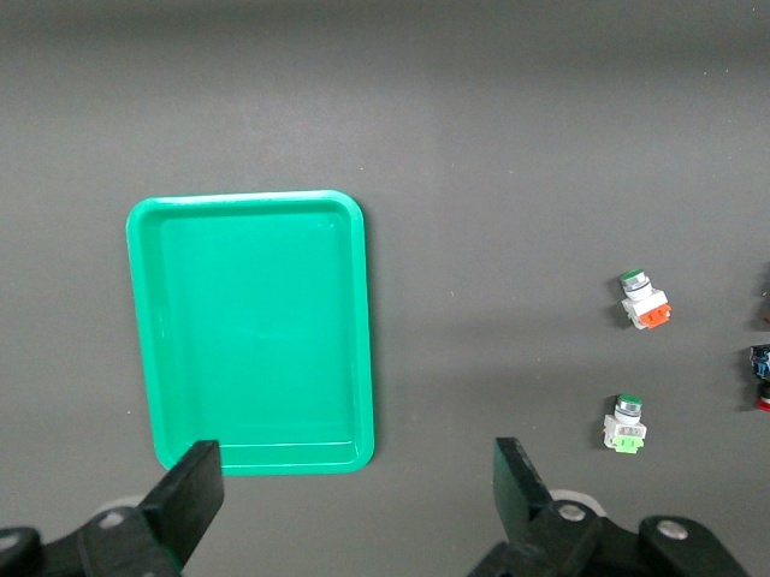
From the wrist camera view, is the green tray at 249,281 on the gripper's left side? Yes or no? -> yes
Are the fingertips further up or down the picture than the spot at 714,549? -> The fingertips are further up in the picture.
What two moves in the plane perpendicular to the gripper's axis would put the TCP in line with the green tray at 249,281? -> It's 154 millimetres left and 42 millimetres up.
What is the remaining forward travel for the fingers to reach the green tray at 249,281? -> 389 millimetres or so.
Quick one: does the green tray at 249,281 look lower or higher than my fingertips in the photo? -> In the photo, the green tray at 249,281 appears higher than the fingertips.
